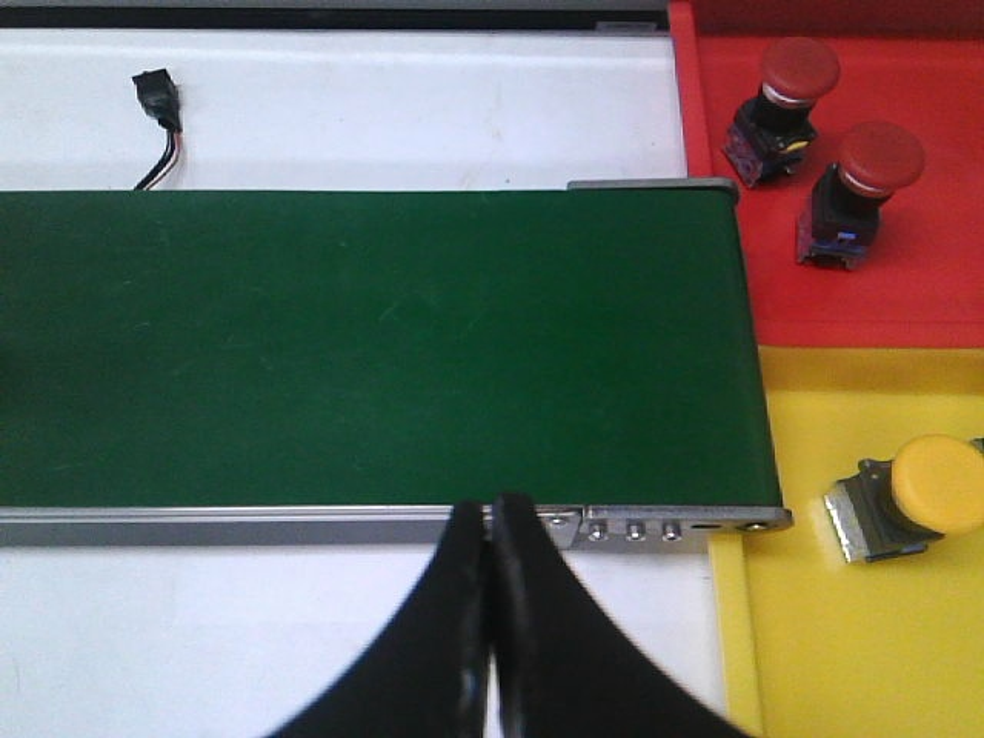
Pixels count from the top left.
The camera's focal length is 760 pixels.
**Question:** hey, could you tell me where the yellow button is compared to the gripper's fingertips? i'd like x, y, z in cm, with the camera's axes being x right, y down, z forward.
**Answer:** [15.6, 2.1, 16.7]

